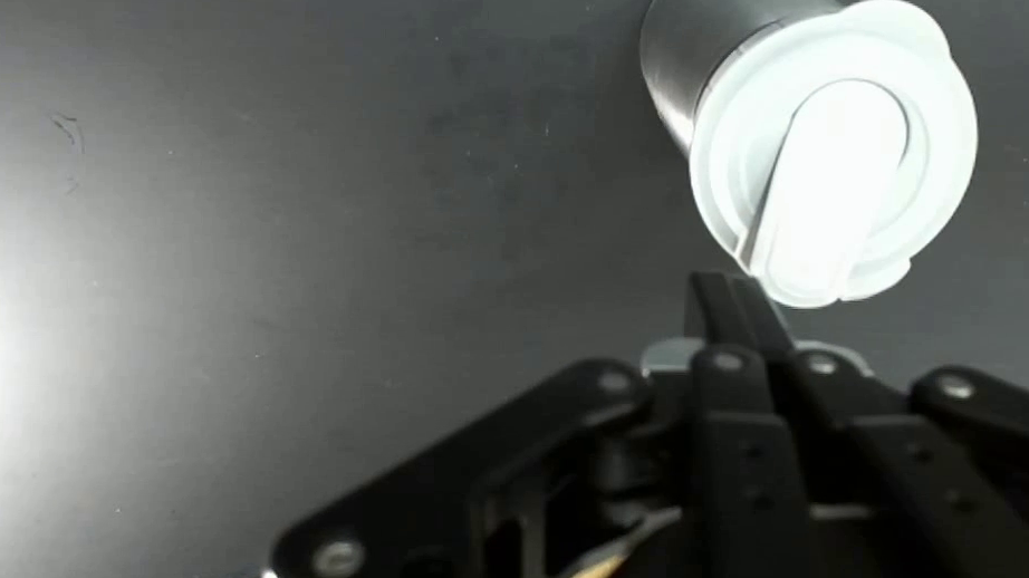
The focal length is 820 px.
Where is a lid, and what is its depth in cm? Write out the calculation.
Pixel: (837, 132)
Edge pixels: (696, 196), (974, 119)
Size in the image = sqrt((974 - 696)^2 + (196 - 119)^2) = 288 px
Actual size: about 8.6 cm
Depth = focal length * actual size / size in the image = 820 * 8.6 / 288 = 24.5 cm
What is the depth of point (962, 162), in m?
0.254
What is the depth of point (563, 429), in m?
0.108
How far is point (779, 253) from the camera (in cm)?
25.5
